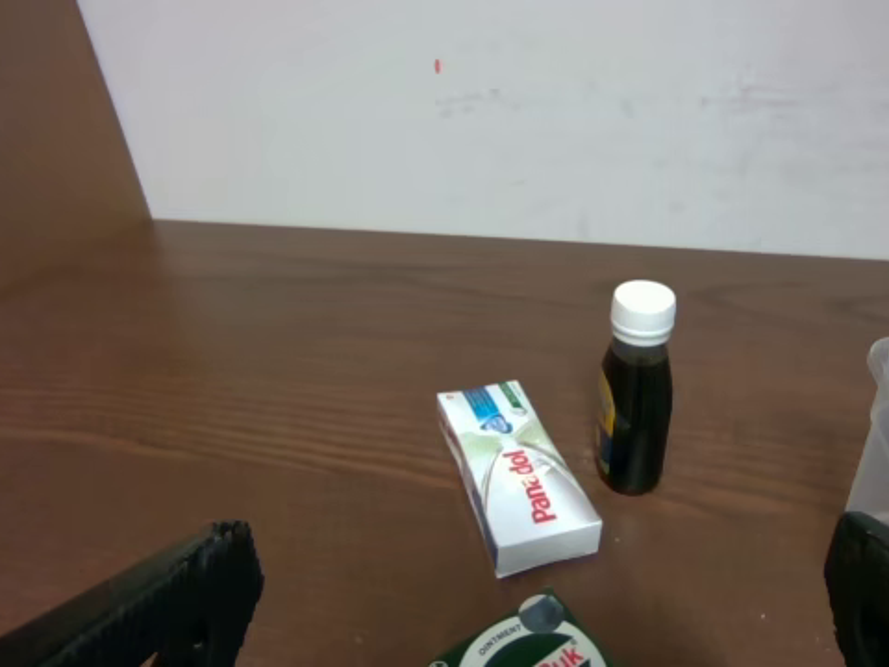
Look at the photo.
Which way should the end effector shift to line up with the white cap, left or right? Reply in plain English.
Hmm, right.
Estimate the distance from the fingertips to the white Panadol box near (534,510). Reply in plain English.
It's 0.187 meters.
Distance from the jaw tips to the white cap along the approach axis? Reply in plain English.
About 0.185 meters.
